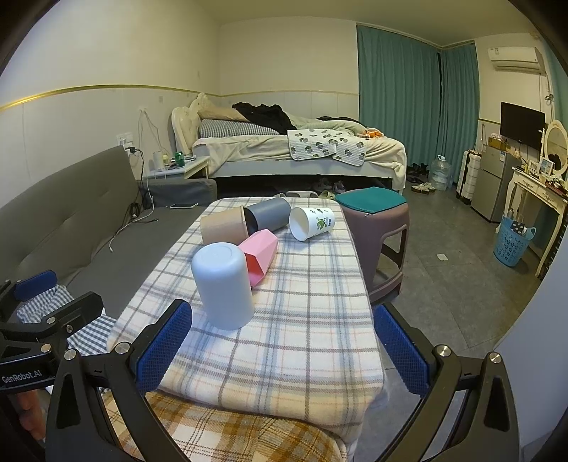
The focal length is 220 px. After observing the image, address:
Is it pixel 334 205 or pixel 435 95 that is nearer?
pixel 334 205

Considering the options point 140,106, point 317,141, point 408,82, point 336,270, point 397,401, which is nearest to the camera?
point 336,270

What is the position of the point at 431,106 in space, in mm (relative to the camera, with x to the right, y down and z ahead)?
(2559, -2282, 2586)

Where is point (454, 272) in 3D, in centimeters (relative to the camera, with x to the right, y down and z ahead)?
(106.3, 20.4, 103.9)

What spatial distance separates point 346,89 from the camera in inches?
104.57

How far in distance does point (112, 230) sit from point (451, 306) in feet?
5.903

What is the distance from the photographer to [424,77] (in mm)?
2334

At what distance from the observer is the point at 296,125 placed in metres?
2.158

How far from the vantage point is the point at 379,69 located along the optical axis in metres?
2.417

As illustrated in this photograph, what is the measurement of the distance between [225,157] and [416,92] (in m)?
3.294

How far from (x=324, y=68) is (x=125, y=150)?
9.731 feet

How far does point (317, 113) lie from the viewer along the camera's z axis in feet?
9.479

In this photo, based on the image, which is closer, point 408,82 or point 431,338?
point 431,338

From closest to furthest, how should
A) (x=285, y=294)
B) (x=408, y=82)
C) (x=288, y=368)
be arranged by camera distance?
(x=288, y=368)
(x=285, y=294)
(x=408, y=82)

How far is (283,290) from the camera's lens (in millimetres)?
338

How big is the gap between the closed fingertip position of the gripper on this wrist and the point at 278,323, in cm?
17.2

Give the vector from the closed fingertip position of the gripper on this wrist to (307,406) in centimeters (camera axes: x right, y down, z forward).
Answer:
(2.4, 13.7, 4.9)

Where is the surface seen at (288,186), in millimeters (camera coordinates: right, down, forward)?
(53, -532, 2191)

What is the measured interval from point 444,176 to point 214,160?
288.4cm

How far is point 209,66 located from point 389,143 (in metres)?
2.566

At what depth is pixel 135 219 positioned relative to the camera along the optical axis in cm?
106.0

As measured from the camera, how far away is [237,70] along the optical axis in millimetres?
2562

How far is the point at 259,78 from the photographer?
2.636m

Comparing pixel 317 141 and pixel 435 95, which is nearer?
pixel 317 141

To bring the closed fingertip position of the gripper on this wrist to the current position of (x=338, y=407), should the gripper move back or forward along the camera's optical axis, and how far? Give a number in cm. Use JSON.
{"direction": "forward", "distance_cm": 4.5}

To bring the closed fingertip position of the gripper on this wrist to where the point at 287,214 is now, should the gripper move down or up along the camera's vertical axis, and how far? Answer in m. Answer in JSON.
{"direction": "up", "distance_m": 0.090}

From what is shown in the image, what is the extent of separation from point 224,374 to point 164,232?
89.1 cm
